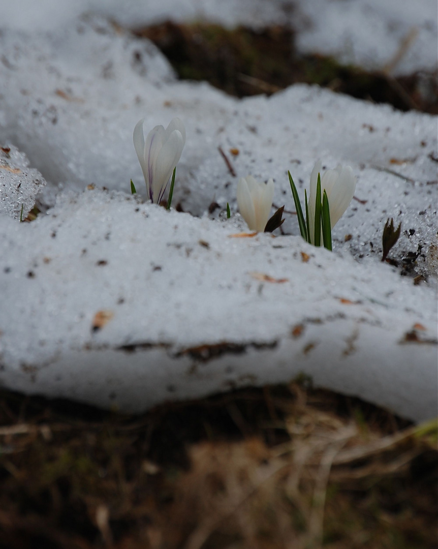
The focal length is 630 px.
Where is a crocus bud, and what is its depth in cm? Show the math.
Position in the image: (159, 154)
Edges: (152, 201), (171, 120)
Size in the image = sqrt((171 - 152)^2 + (201 - 120)^2) = 83 px
True size: about 4.3 cm
Depth = focal length * true size / size in the image = 630 * 4.3 / 83 = 32.6 cm
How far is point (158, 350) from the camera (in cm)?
25.9
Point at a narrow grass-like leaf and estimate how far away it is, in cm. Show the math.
Position in the image: (317, 213)
Edges: (316, 246), (318, 173)
Size in the image = sqrt((318 - 316)^2 + (246 - 173)^2) = 73 px
True size: about 3.7 cm
Depth = focal length * true size / size in the image = 630 * 3.7 / 73 = 31.9 cm
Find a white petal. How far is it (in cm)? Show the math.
Position in the image: (166, 163)
Edges: (153, 200), (178, 130)
Size in the image = sqrt((178 - 153)^2 + (200 - 130)^2) = 74 px
True size: about 3.8 cm
Depth = focal length * true size / size in the image = 630 * 3.8 / 74 = 32.4 cm
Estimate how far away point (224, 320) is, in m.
0.27
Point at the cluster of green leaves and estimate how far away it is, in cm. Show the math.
Position in the image: (318, 215)
Edges: (289, 172), (327, 249)
Size in the image = sqrt((327 - 289)^2 + (249 - 172)^2) = 86 px
True size: about 4.4 cm
Depth = focal length * true size / size in the image = 630 * 4.4 / 86 = 32.2 cm
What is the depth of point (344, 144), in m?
0.43
